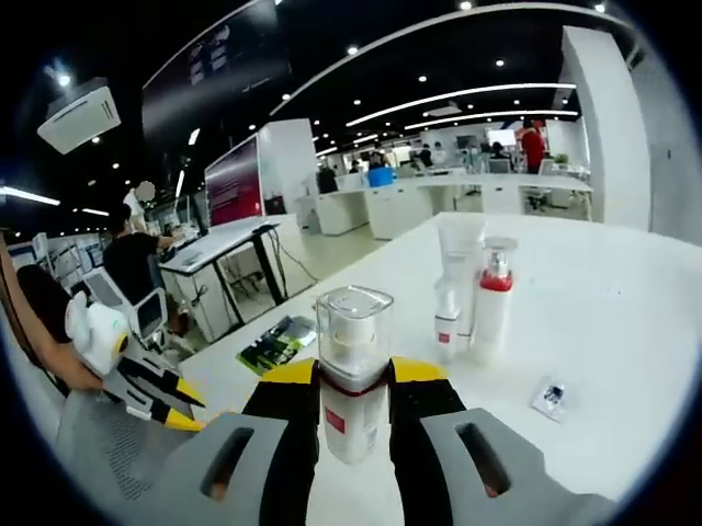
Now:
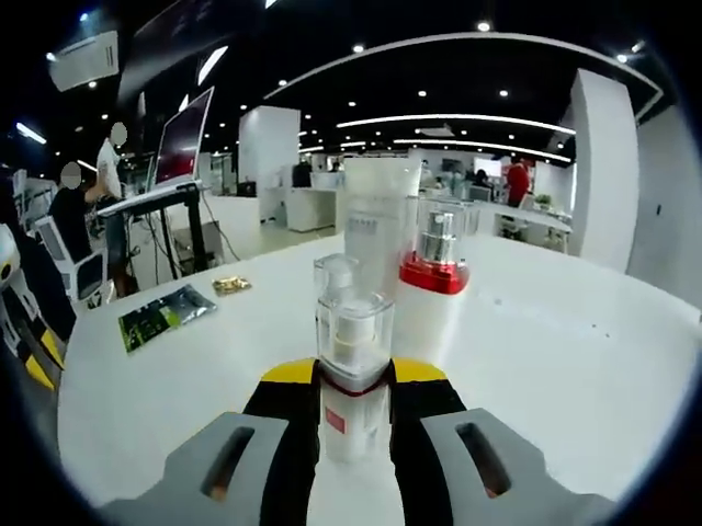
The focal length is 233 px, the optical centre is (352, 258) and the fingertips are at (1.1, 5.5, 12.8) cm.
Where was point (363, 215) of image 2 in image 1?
[455, 253]
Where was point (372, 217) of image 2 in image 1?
[461, 254]
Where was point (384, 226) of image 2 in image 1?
[469, 258]
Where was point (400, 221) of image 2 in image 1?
[477, 253]
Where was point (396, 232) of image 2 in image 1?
[475, 260]
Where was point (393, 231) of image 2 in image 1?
[474, 260]
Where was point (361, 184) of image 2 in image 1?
[451, 236]
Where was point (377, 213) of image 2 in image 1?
[464, 252]
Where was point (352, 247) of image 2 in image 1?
[450, 272]
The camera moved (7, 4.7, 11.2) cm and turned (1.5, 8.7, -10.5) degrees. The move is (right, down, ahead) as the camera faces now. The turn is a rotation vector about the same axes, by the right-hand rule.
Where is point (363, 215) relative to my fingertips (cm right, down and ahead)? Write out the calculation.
Same point in image 1: (455, 253)
Lens distortion: small
With the camera's turn undone = (455, 253) rotated by (-1.5, -8.7, 10.5) degrees = (414, 274)
Disparity in y = 274 - 215 = 59 px
Pixels from centre = 274 - 258 = 16 px
Depth = (focal length * move down - pixels from centre * move ahead) / disparity = (233 * 4.7 - 16 * 11.2) / 59 = (1095.1 - 179.2) / 59 = 915.9 / 59 = 15.5 cm
Right of the camera = (x - centre x) * depth / focal length = (363 - 352) * 15.5 / 233 = 0.7 cm
Down from the camera = (y - centre y) * depth / focal length = (215 - 258) * 15.5 / 233 = -2.9 cm
From the fingertips = (right, down, depth) - fingertips = (0.7, -2.9, 15.5) - (1.1, 5.5, 12.8) = (-0.4, -8.4, 2.7) cm
If I closed now, would that point be between the fingertips? no
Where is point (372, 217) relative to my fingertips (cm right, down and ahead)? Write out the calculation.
Same point in image 1: (461, 254)
Lens distortion: small
With the camera's turn undone = (461, 254) rotated by (-1.5, -8.7, 10.5) degrees = (419, 276)
Disparity in y = 276 - 217 = 59 px
Pixels from centre = 276 - 258 = 18 px
Depth = (focal length * move down - pixels from centre * move ahead) / disparity = (233 * 4.7 - 18 * 11.2) / 59 = (1095.1 - 201.6) / 59 = 893.5 / 59 = 15.1 cm
Right of the camera = (x - centre x) * depth / focal length = (372 - 352) * 15.1 / 233 = 1.3 cm
Down from the camera = (y - centre y) * depth / focal length = (217 - 258) * 15.1 / 233 = -2.7 cm
From the fingertips = (right, down, depth) - fingertips = (1.3, -2.7, 15.1) - (1.1, 5.5, 12.8) = (0.2, -8.2, 2.3) cm
If I closed now, would that point be between the fingertips? no
